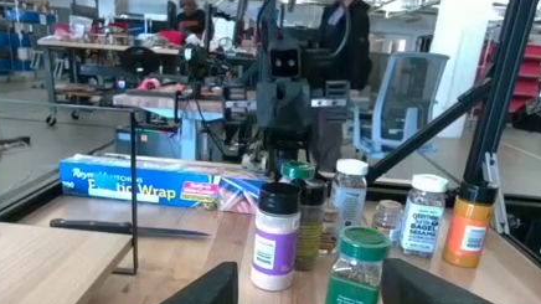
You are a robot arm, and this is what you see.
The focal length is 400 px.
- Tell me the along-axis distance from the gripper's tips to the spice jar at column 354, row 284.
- ~186 mm
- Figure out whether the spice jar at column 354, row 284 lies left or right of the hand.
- right
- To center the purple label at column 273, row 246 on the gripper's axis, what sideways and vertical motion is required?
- 7 mm left and 125 mm down
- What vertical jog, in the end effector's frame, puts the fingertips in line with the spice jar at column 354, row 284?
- 113 mm down
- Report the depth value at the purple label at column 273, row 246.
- ~418 mm
